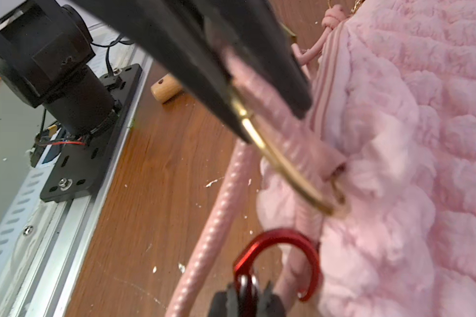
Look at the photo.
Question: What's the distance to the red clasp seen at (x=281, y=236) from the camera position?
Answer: 0.099 meters

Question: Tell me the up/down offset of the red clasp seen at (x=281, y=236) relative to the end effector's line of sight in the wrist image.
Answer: up by 0.013 meters

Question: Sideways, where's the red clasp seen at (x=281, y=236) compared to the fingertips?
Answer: right by 0.014 meters

